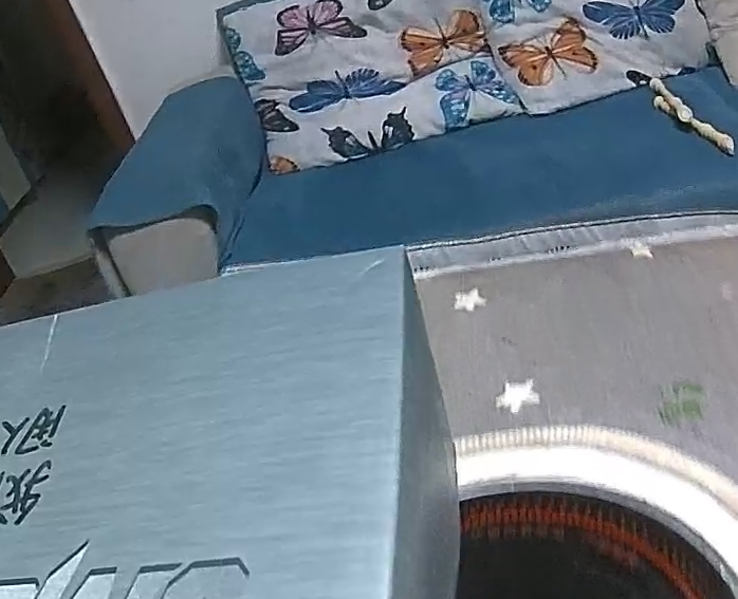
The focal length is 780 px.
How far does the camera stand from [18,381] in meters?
0.16

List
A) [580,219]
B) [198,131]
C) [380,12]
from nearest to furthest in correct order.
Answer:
[580,219]
[198,131]
[380,12]

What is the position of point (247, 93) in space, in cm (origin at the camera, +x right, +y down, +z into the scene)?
(-26.4, -49.1, 180.7)

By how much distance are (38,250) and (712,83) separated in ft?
7.65

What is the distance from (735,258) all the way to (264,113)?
141.6cm

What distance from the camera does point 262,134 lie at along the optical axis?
178.4 cm

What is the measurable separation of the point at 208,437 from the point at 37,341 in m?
0.06

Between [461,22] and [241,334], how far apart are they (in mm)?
1698

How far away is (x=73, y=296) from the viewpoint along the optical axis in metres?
2.34

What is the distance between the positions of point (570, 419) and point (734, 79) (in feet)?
5.09

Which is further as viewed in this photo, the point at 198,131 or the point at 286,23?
the point at 286,23

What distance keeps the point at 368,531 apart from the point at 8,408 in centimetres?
8.8

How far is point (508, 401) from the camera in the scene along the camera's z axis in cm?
43.1

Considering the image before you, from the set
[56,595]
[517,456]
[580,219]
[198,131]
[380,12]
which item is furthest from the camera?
[380,12]

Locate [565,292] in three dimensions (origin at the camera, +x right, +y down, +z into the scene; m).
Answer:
(0.130, -0.008, 0.510)

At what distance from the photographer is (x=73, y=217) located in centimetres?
297.8

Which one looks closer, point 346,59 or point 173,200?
point 173,200

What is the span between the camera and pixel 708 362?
1.371 ft

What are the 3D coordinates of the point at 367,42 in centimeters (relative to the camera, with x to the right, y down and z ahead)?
(1.9, -57.9, 171.7)

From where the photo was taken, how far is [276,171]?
1711 millimetres

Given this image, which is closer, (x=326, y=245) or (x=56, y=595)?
(x=56, y=595)

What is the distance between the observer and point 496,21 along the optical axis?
1.69 meters

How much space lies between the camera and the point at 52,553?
0.12m
